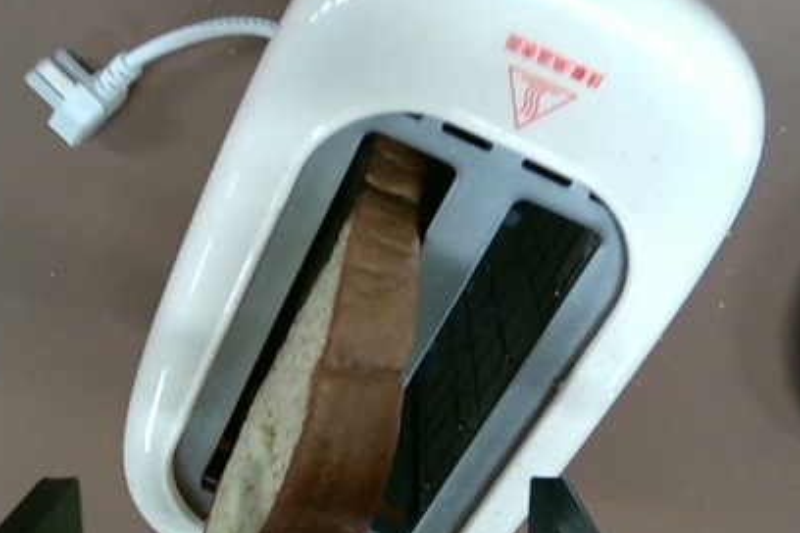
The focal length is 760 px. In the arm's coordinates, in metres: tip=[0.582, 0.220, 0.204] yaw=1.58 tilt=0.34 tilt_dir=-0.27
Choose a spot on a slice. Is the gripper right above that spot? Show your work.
Slice: at (312, 457)
Where the gripper would land: (308, 494)
Gap right in the picture ≈ 0.005 m
Gap up in the picture ≈ 0.024 m
Picture right, in the arm's axes = (cos(yaw), sin(yaw)) = (cos(1.58), sin(1.58)) = (-0.009, 1.000)
Picture up, in the arm's axes = (-sin(yaw), cos(yaw)) = (-1.000, -0.009)
Move = gap right × picture right + gap up × picture up = 0.005 × (-0.009, 1.000) + 0.024 × (-1.000, -0.009) = (-0.024, 0.005) m
Target = tip + move = (0.582, 0.220) + (-0.024, 0.005) = (0.558, 0.225) m
Length of the move = √((-0.024)² + 0.005²) = 0.025 m
Lined up (within 0.02 m)? 0.025 ≥ 0.02, so no
